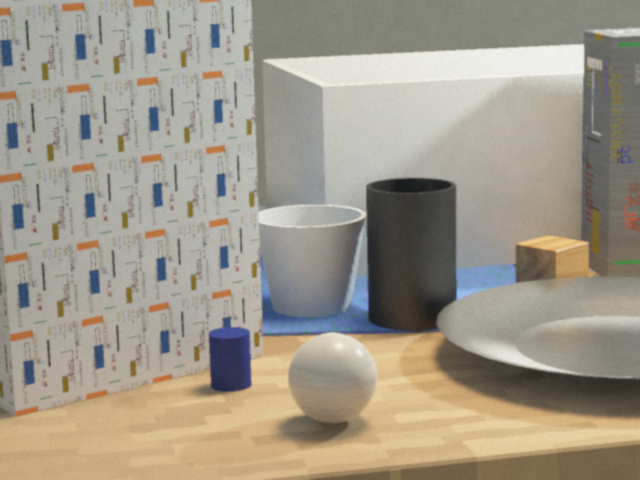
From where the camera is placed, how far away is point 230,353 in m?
1.00

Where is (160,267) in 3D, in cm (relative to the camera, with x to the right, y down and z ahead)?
(-11.0, 1.9, 101.2)

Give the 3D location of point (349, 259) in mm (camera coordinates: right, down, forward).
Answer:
(23, 16, 1170)

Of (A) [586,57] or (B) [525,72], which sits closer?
(A) [586,57]

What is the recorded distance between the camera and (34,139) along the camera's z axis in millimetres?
939

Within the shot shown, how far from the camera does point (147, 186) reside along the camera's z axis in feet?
3.27

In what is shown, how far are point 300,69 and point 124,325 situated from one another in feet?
1.86

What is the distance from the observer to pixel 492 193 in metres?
1.31

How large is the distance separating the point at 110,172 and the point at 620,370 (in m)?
0.37

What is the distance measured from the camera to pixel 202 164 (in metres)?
1.02

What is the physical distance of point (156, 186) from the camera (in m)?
1.00

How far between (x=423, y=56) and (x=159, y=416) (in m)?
0.69

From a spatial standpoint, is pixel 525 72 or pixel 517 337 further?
pixel 525 72

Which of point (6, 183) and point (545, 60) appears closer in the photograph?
point (6, 183)

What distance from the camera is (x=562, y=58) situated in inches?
61.87

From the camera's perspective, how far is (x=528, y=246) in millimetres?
1212

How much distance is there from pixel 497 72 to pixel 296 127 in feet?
0.95
